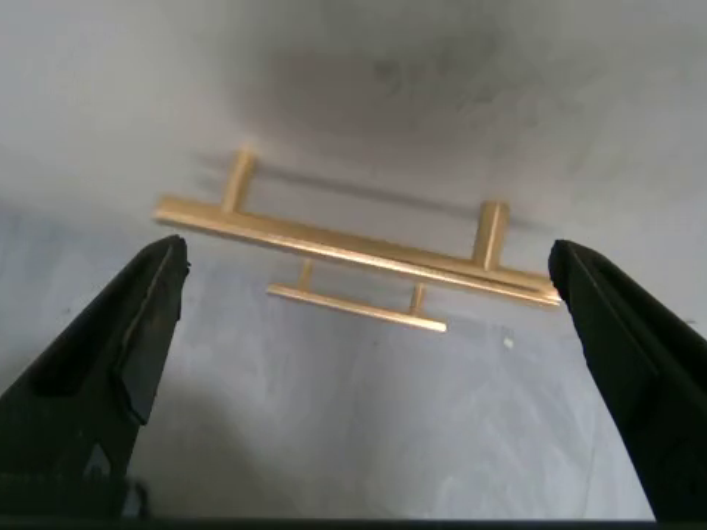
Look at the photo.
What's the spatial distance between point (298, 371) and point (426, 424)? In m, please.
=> Somewhere around 0.15m.
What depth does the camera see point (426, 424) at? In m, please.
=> Depth: 0.54m.
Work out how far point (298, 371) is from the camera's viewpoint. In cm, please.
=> Maybe 55cm.
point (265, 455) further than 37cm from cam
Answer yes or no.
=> yes
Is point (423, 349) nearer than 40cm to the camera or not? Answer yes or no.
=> no
